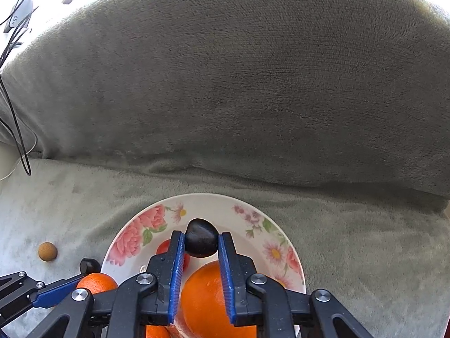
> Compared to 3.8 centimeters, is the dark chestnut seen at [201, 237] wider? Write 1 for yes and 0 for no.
0
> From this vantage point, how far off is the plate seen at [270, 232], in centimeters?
16.0
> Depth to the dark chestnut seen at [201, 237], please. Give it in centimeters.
11.5
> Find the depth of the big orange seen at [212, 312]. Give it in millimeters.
116
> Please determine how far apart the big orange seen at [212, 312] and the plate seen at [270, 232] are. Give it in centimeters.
7.8
